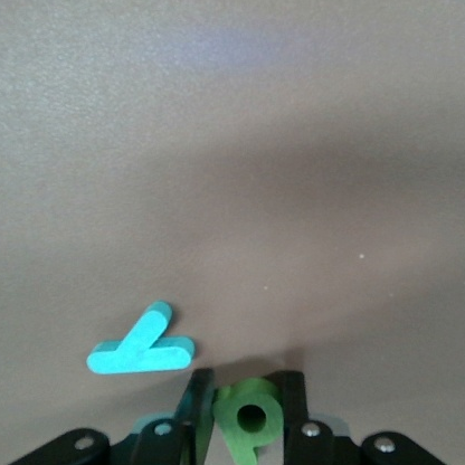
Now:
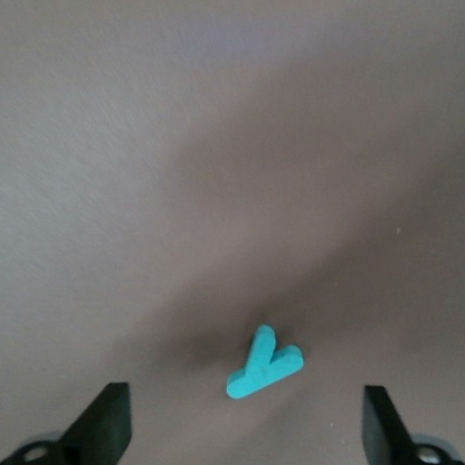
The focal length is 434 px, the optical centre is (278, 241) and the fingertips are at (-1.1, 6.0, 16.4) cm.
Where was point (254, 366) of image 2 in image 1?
[131, 343]
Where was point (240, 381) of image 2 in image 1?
[108, 355]
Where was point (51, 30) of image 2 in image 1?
out of view
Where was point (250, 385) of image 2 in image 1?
[117, 364]
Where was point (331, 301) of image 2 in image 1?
[252, 305]
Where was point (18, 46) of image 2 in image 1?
out of view
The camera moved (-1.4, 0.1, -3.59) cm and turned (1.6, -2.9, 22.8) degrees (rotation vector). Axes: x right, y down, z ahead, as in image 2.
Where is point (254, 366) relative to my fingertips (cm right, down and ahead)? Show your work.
In image 1: (131, 343)
Lens distortion: small
Without the rotation = (131, 343) rotated by (-1.6, 2.9, -22.8) degrees = (206, 399)
Shift in x = 206 - 254 = -48 px
Pixels from centre = 206 - 278 = -72 px
Depth = (focal length * move right - pixels from centre * move ahead) / shift = (434 * (-1.4) - (-72) * (-3.59)) / (-48) = (-607.6 - 258.48) / (-48) = -866.08 / (-48) = 18.0 cm
Right of the camera = (x - centre x) * depth / focal length = (254 - 278) * 18.0 / 434 = -1.0 cm
Down from the camera = (y - centre y) * depth / focal length = (366 - 241) * 18.0 / 434 = 5.2 cm
Offset = (right, down, depth) - fingertips = (-1.0, 5.2, 18.0) - (-1.1, 6.0, 16.4) = (0.1, -0.8, 1.6) cm
Between the fingers? no
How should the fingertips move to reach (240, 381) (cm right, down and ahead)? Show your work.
In image 1: (108, 355)
Lens distortion: small
Without the rotation = (108, 355) rotated by (-1.6, 2.9, -22.8) degrees = (190, 418)
Shift in x = 190 - 240 = -50 px
Pixels from centre = 190 - 278 = -88 px
Depth = (focal length * move right - pixels from centre * move ahead) / shift = (434 * (-1.4) - (-88) * (-3.59)) / (-50) = (-607.6 - 315.92) / (-50) = -923.52 / (-50) = 18.5 cm
Right of the camera = (x - centre x) * depth / focal length = (240 - 278) * 18.5 / 434 = -1.6 cm
Down from the camera = (y - centre y) * depth / focal length = (381 - 241) * 18.5 / 434 = 6.0 cm
Offset = (right, down, depth) - fingertips = (-1.6, 6.0, 18.5) - (-1.1, 6.0, 16.4) = (-0.5, 0.0, 2.1) cm
Between the fingers? no
